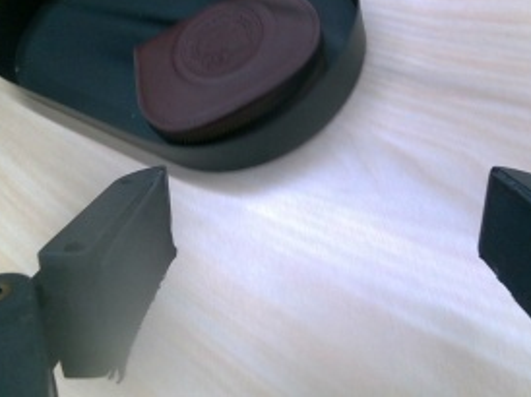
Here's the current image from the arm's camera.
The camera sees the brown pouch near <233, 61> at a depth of 0.22 m.
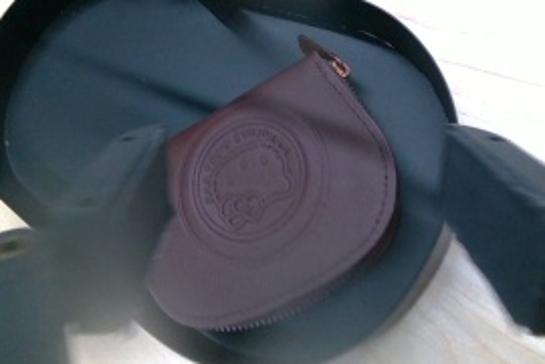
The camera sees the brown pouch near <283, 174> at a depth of 0.16 m.
